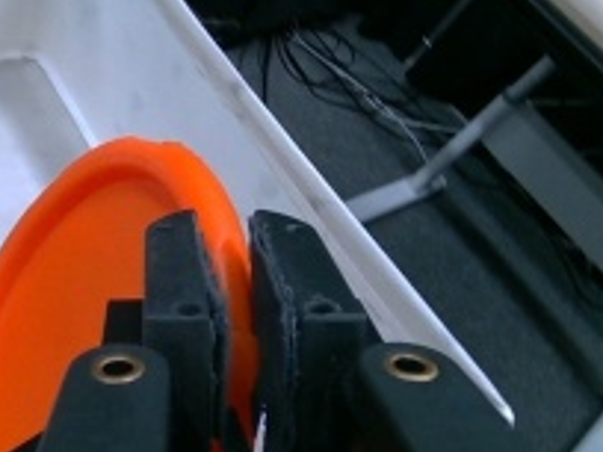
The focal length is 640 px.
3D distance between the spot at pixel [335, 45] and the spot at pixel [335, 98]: 0.26 m
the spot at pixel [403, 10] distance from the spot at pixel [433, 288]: 0.96 m
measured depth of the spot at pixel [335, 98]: 2.04 m
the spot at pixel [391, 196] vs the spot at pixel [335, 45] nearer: the spot at pixel [391, 196]
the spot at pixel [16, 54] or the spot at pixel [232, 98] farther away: the spot at pixel [16, 54]
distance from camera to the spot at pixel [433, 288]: 1.80 m
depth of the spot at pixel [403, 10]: 2.20 m
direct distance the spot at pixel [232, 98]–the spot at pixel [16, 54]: 0.26 m
